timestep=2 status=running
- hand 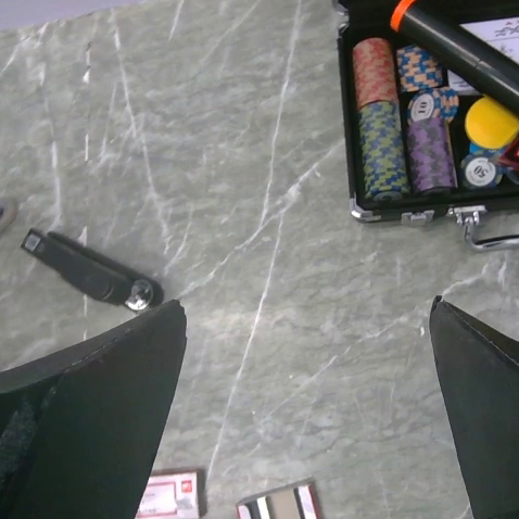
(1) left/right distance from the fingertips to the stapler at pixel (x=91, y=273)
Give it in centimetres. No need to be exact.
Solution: 20 cm to the left
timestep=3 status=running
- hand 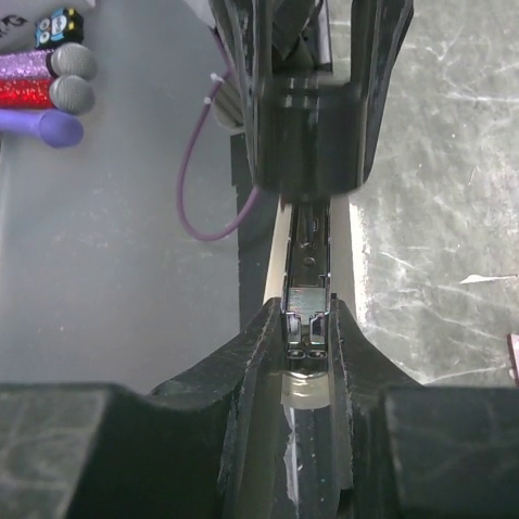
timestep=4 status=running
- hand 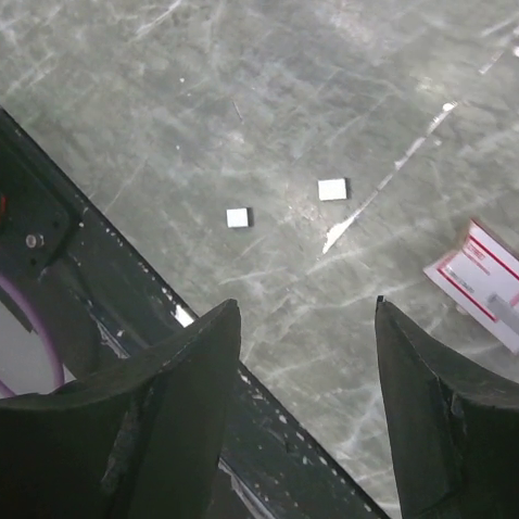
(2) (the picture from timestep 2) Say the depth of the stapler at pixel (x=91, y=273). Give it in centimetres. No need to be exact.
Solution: about 37 cm
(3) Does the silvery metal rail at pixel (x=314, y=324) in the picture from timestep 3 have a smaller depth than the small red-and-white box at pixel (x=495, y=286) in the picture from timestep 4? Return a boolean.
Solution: true
